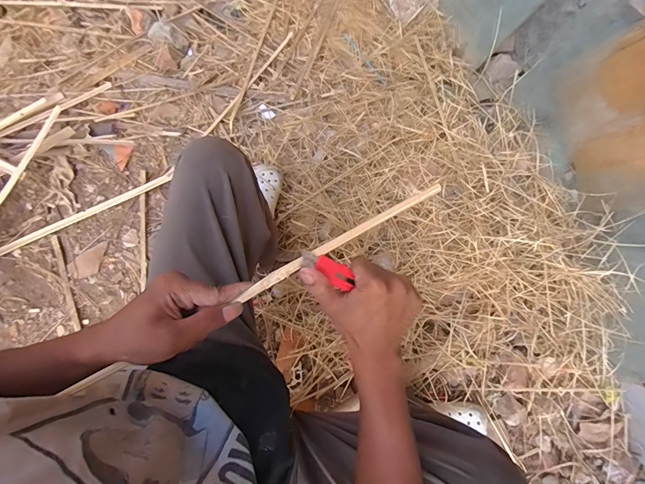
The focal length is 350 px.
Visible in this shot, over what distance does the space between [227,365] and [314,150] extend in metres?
0.684

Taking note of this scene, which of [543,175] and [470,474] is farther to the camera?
[543,175]

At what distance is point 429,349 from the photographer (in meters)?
0.788

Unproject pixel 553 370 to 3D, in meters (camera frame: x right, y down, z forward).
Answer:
(0.540, 0.301, 0.822)

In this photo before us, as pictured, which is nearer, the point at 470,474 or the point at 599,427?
the point at 470,474

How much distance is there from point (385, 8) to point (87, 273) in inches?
45.67

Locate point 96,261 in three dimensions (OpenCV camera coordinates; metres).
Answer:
(-0.586, 0.049, 0.911)

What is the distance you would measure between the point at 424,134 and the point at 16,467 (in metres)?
0.983

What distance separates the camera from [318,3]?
1096mm

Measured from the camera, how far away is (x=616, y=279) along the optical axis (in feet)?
2.606

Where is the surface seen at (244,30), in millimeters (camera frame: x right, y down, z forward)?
(-239, -650, 1079)

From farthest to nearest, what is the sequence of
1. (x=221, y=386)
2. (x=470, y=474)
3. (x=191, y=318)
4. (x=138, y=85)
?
1. (x=138, y=85)
2. (x=221, y=386)
3. (x=470, y=474)
4. (x=191, y=318)

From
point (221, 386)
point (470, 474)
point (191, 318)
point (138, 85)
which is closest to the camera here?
point (191, 318)

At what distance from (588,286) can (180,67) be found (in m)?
1.224

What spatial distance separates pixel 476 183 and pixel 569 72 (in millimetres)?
338

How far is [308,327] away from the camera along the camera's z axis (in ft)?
2.817

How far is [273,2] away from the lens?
43.27 inches

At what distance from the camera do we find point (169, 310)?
30.5 cm

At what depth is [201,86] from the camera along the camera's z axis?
40.33 inches

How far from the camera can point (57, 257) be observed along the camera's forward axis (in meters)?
0.919

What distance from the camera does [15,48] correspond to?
1019 mm

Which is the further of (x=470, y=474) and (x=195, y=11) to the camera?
(x=195, y=11)

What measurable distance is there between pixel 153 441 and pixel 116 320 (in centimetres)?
13.5
